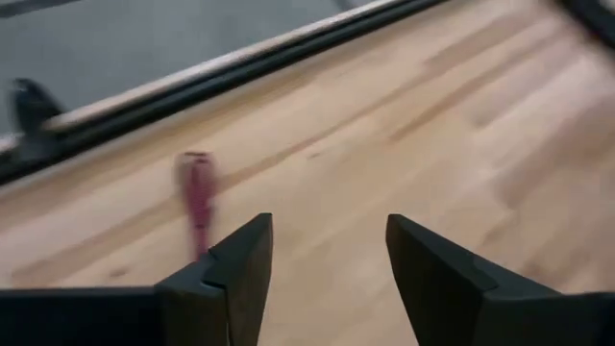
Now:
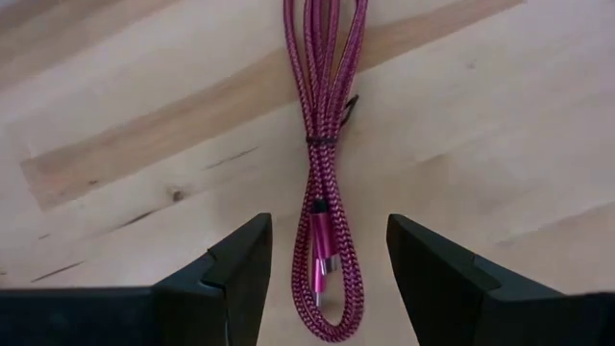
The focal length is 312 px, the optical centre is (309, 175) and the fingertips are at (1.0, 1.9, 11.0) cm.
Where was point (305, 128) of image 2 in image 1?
[193, 222]
